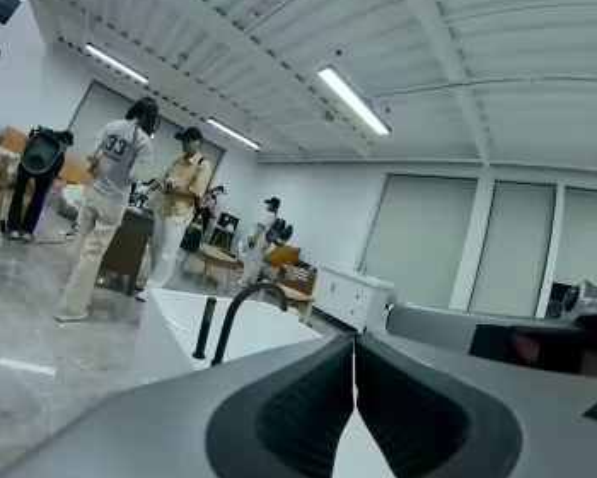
- Which one is less deep in the scene, the spot at (323, 152) or the tub at (174, 325)?
= tub at (174, 325)
- Which one is less deep in the scene, the spot at (497, 308) or the spot at (533, 89)?
= spot at (533, 89)
- Which one is less deep in the scene, the spot at (220, 239) or the spot at (579, 149)?
= spot at (579, 149)
- Which one is less deep in the scene, the spot at (231, 145) or the spot at (422, 171)?
= spot at (422, 171)
- how far apart the spot at (220, 239) and the tub at (174, 325)
Give it in feet. Number only.
= 15.6
